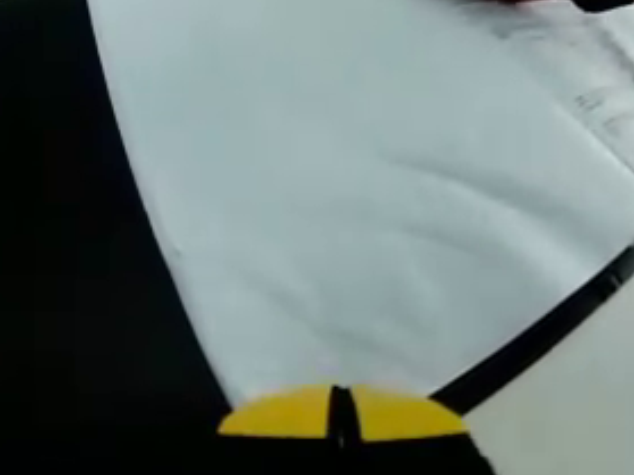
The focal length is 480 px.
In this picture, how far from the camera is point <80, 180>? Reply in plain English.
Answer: The range from the camera to point <80, 180> is 16.2 centimetres.
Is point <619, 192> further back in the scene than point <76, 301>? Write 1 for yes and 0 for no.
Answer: 1
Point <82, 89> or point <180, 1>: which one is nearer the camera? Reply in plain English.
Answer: Between point <180, 1> and point <82, 89>, the nearer to the camera turns out to be point <82, 89>.
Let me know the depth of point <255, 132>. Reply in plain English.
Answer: The z-distance from the camera to point <255, 132> is 18.1 centimetres.
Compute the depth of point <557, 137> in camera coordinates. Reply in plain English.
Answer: Point <557, 137> sits 19.1 centimetres from the camera.
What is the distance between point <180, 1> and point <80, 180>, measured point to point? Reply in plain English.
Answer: The segment joining point <180, 1> and point <80, 180> has a length of 13.4 centimetres.
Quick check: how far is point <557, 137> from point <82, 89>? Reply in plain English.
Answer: Straight-line distance, point <557, 137> to point <82, 89>: 21.5 centimetres.
